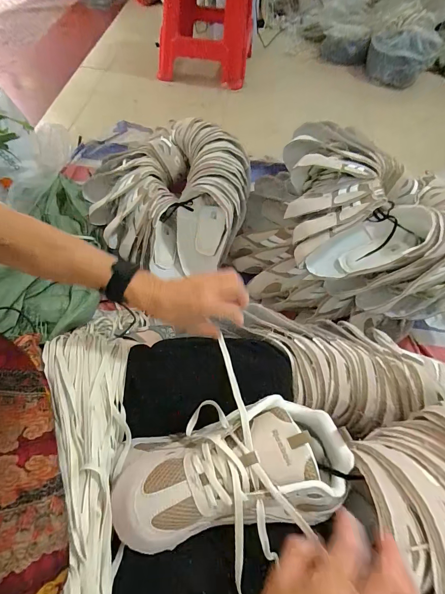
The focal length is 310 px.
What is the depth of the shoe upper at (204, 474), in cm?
33.8
